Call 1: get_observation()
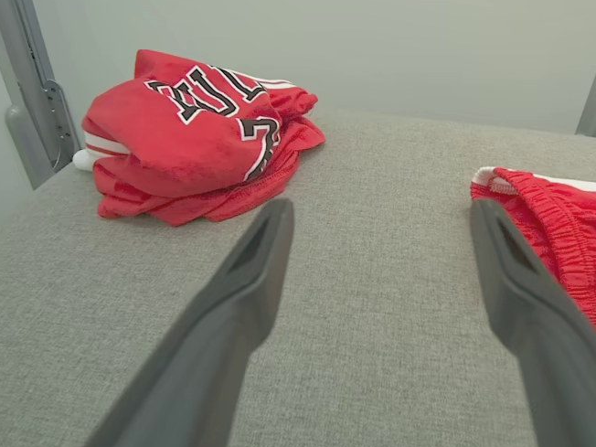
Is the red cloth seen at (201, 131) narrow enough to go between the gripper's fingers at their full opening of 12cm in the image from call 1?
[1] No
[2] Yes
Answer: 1
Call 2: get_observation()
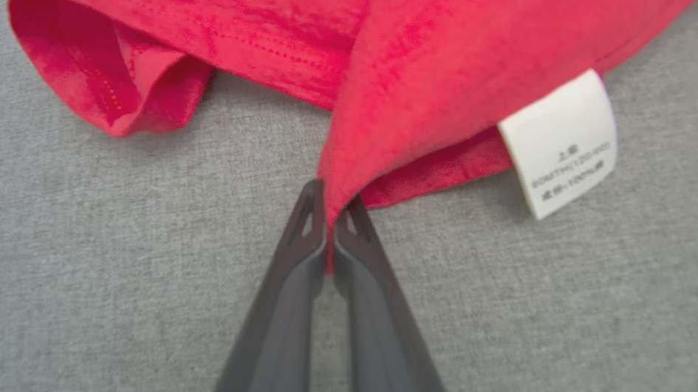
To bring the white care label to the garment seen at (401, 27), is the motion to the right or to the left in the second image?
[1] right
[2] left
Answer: 2
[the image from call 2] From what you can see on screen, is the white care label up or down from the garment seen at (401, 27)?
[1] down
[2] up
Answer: 1
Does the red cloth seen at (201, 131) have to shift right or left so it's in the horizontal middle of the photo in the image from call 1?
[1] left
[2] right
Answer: 2
